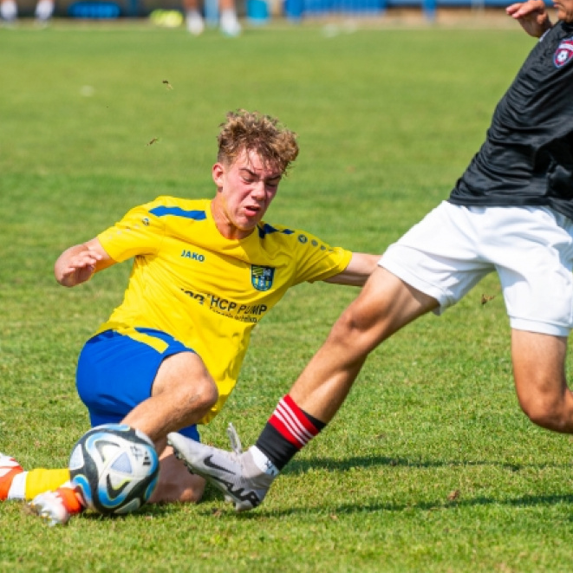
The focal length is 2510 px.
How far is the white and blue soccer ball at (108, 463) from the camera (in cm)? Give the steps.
Edges: (113, 423), (113, 515)
True size: about 29.0 cm
Apparent size = 515 - 423 = 92 px
Distance from the camera = focal length * true size / apparent size = 2510 * 29.0 / 92 = 791.2 cm
